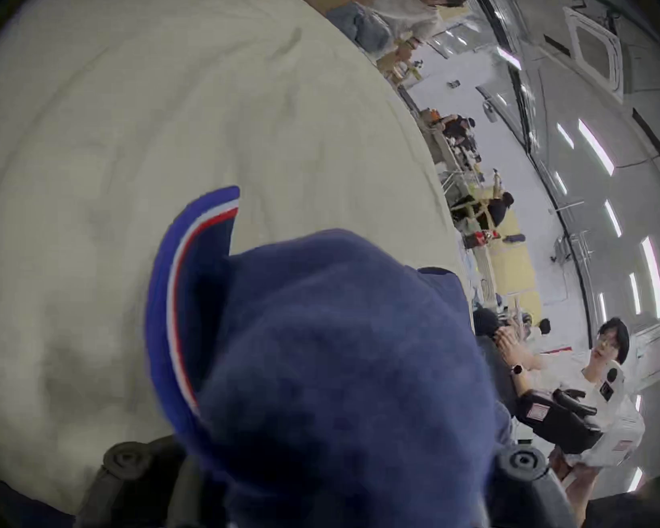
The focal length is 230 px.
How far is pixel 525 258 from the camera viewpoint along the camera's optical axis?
3.891 metres

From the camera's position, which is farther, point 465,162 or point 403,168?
point 465,162

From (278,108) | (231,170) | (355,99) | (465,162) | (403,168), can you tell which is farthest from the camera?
(465,162)

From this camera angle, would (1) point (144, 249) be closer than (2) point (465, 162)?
Yes

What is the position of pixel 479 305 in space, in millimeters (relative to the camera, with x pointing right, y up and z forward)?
(1635, -434, 2116)

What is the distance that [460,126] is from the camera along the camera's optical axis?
139.04 inches

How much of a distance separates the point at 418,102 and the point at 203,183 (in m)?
8.655

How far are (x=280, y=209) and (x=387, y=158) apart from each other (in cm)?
26.1

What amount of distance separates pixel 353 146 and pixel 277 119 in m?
0.114

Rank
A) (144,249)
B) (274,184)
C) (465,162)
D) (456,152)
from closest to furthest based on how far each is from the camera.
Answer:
1. (144,249)
2. (274,184)
3. (465,162)
4. (456,152)

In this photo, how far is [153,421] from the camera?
0.185 ft

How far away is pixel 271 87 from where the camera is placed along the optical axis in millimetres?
165

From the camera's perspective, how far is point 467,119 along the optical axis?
11.267ft

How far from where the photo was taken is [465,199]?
337.2 centimetres

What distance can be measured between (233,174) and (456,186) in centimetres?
416.7

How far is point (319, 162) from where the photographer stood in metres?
0.185

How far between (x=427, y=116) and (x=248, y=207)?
873.2cm

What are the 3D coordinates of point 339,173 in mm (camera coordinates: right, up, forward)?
(9, 86, 205)

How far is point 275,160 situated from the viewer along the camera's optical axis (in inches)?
5.76

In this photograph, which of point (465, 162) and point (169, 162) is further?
point (465, 162)

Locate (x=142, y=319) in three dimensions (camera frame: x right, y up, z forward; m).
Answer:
(-0.074, -0.021, 0.068)

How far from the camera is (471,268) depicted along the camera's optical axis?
214.8cm

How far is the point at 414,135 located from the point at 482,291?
2.378m
